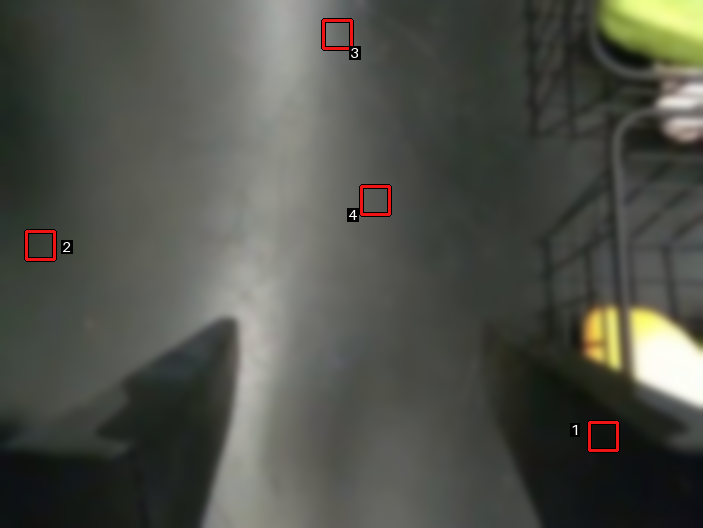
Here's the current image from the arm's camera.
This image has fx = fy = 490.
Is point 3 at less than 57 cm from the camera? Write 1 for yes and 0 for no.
1

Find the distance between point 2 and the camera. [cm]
33.5 cm

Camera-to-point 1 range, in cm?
7.0 cm

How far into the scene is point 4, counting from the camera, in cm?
35.7 cm

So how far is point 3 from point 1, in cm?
37.8 cm

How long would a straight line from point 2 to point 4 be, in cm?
24.0 cm

